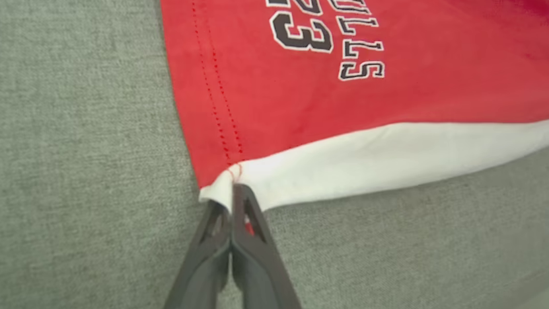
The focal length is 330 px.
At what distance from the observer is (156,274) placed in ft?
0.296

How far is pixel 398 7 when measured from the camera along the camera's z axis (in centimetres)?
17.2

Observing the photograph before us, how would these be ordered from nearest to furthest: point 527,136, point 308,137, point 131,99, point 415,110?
point 131,99
point 308,137
point 415,110
point 527,136

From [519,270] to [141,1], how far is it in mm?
205

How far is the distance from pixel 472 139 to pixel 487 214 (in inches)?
1.38

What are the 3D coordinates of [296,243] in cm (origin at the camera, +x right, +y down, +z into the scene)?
(0.7, 3.1, 11.4)

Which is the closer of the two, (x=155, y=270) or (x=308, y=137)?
(x=155, y=270)

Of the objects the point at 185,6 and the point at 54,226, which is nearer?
the point at 54,226

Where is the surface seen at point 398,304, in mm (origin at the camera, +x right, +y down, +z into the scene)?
(46, 56, 126)

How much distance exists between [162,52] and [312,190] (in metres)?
0.073

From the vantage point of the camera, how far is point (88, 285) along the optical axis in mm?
82

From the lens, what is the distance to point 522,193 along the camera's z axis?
0.175m

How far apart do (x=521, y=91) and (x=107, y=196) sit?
0.210 metres

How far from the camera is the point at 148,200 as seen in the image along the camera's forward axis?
0.307 ft

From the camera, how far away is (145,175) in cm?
9.5

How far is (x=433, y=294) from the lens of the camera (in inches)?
5.31

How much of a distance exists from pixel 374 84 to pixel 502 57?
0.318 ft

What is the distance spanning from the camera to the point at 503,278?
0.516ft

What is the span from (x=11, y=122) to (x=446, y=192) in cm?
16.7

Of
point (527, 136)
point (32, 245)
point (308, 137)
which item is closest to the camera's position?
point (32, 245)

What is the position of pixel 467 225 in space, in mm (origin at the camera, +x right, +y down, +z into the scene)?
(83, 31, 151)

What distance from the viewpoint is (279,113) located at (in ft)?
0.405

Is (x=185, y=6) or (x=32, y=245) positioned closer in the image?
(x=32, y=245)
